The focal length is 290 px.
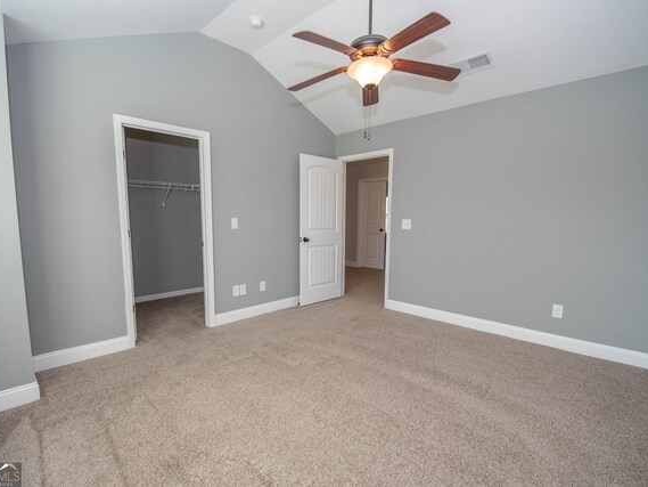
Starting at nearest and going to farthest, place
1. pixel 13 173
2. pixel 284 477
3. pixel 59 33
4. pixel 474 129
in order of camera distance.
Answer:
pixel 284 477 < pixel 13 173 < pixel 59 33 < pixel 474 129

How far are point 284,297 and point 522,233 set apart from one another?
2.85m

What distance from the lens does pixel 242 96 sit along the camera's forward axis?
132 inches

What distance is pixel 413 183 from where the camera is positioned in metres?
3.79

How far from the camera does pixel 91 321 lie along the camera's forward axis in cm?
251

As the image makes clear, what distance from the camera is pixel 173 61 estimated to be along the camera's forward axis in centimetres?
280

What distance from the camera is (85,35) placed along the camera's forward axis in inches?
90.3

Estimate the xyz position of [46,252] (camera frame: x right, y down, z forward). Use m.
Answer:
(-2.23, 0.07, 2.27)

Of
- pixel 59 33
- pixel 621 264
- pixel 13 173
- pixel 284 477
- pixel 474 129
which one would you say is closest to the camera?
pixel 284 477

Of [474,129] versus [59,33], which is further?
[474,129]

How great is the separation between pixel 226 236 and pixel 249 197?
1.83 feet

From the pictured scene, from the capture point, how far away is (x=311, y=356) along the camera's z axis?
2.63 metres

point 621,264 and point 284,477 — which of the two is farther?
point 621,264

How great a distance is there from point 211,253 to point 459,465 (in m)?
2.76

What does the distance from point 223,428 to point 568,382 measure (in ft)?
8.33

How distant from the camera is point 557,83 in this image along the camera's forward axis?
2.80 metres

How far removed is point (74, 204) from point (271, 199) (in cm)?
198

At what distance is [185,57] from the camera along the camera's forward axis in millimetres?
2874

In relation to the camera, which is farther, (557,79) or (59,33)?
(557,79)

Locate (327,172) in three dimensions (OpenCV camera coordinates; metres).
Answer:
(0.04, -1.01, 4.21)

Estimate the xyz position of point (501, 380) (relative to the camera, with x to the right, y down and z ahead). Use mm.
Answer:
(1370, 1057, 2332)

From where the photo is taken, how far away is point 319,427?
1757 millimetres

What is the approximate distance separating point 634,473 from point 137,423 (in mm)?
2675
